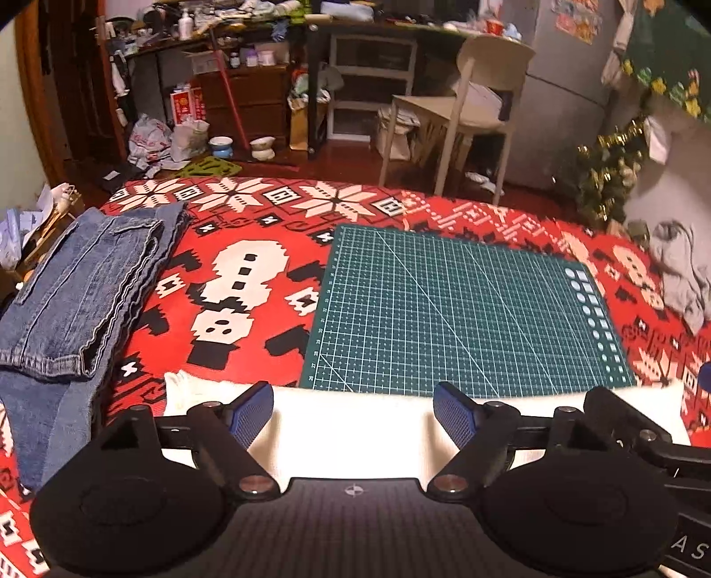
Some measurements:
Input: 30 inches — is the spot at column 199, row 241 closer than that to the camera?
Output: Yes.
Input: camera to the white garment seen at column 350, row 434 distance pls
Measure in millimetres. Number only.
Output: 182
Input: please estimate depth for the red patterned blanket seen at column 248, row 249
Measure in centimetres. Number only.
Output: 29.9
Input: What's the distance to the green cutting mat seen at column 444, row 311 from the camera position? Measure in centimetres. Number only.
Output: 26.5
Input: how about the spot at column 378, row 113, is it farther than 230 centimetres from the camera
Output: No.
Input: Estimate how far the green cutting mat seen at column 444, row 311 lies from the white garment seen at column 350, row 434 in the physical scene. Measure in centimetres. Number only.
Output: 13.2
